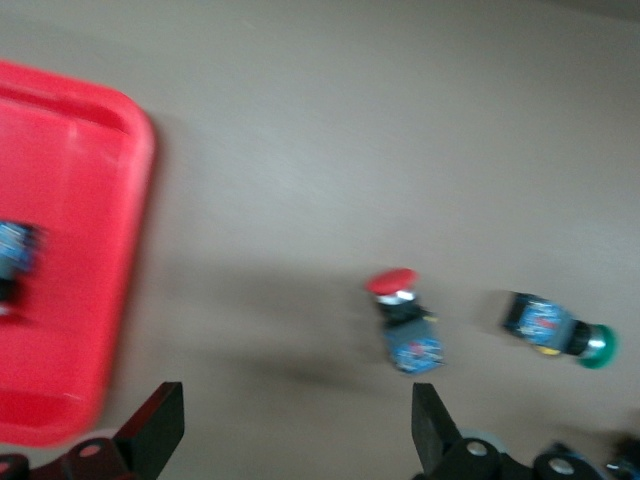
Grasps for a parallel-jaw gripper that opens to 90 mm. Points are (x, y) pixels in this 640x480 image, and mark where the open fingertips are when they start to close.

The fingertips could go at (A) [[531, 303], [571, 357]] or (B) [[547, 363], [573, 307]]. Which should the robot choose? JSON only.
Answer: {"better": "B", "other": "too_narrow"}

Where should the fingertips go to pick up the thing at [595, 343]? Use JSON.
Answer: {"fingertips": [[537, 363], [566, 297]]}

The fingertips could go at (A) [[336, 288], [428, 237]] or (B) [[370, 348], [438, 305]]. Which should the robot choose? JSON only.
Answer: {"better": "B", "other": "slips"}

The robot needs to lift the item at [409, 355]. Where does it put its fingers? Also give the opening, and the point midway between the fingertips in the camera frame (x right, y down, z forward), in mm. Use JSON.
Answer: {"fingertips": [[367, 329], [437, 305]], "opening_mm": 60, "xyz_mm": [64, 60, 314]}

